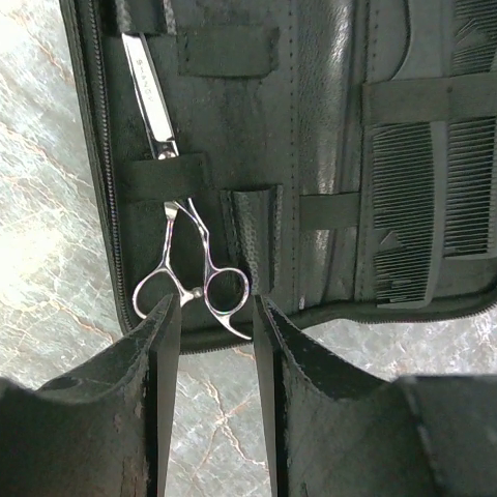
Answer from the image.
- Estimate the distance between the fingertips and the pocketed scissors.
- 9.8 centimeters
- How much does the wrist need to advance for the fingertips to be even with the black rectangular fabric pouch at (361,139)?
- 8.3 centimeters
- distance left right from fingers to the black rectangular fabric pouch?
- Right by 6.9 centimeters
